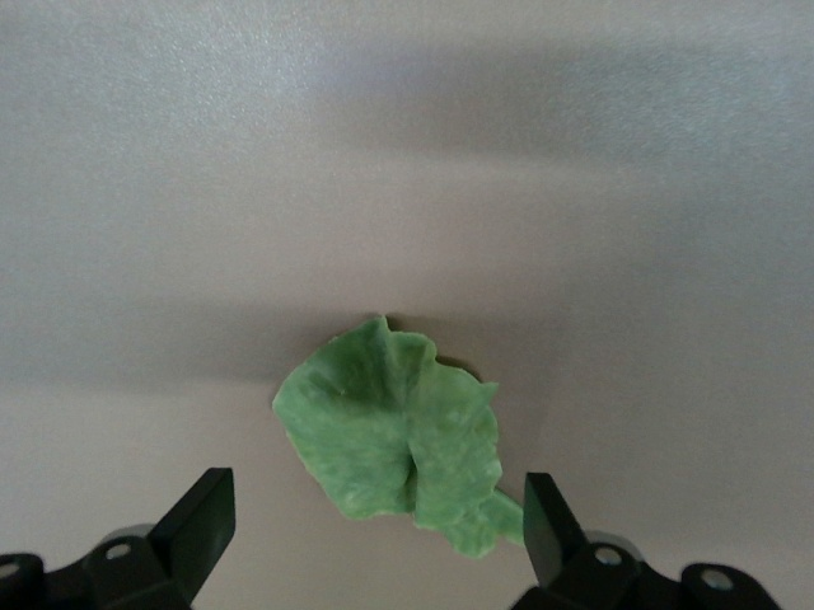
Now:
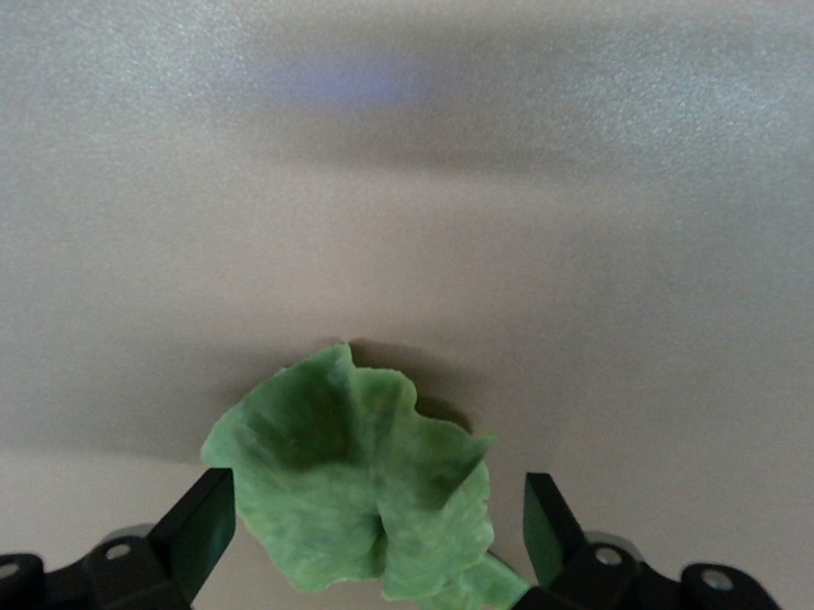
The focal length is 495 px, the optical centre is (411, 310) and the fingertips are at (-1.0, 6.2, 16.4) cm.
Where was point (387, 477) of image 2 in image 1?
[416, 418]
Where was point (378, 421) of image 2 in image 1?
[408, 374]
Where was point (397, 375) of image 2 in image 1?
[422, 337]
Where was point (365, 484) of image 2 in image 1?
[399, 426]
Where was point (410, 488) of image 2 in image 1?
[433, 424]
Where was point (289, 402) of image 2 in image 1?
[340, 362]
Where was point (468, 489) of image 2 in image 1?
[480, 431]
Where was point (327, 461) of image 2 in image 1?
[370, 408]
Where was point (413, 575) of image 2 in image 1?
[438, 502]
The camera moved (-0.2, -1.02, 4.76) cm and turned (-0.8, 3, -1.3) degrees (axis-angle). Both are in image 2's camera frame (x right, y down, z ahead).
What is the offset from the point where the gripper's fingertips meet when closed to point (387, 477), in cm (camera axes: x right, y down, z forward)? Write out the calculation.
Same point in image 1: (416, 418)
Lens distortion: small
With the camera's turn undone = (416, 418) rotated by (0.8, -3, 1.3) degrees = (388, 411)
Shift in y = 411 - 477 = -66 px
Pixels from centre = 411 - 310 = 101 px
Depth = (focal length · move down - pixels from centre · move ahead) / shift = (495 · (-1.02) - 101 · 4.76) / (-66) = (-504.9 - 480.76) / (-66) = -985.66 / (-66) = 14.9 cm
Right of the camera = (x - centre x) · depth / focal length = (387 - 411) · 14.9 / 495 = -0.7 cm
Down from the camera = (y - centre y) · depth / focal length = (477 - 310) · 14.9 / 495 = 5.0 cm
From the fingertips = (right, down, depth) - fingertips = (-0.7, 5.0, 14.9) - (-1.0, 6.2, 16.4) = (0.3, -1.2, -1.5) cm
Is that point where the fingertips would close? maybe
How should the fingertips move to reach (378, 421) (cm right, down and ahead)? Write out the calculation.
Same point in image 1: (408, 374)
Lens distortion: small
With the camera's turn undone = (408, 374) rotated by (0.8, -3, 1.3) degrees = (381, 367)
Shift in y = 367 - 421 = -54 px
Pixels from centre = 367 - 310 = 57 px
Depth = (focal length · move down - pixels from centre · move ahead) / shift = (495 · (-1.02) - 57 · 4.76) / (-54) = (-504.9 - 271.32) / (-54) = -776.22 / (-54) = 14.4 cm
Right of the camera = (x - centre x) · depth / focal length = (378 - 411) · 14.4 / 495 = -1.0 cm
Down from the camera = (y - centre y) · depth / focal length = (421 - 310) · 14.4 / 495 = 3.2 cm
From the fingertips = (right, down, depth) - fingertips = (-1.0, 3.2, 14.4) - (-1.0, 6.2, 16.4) = (0.0, -3.0, -2.0) cm
Is that point where the fingertips would close? no
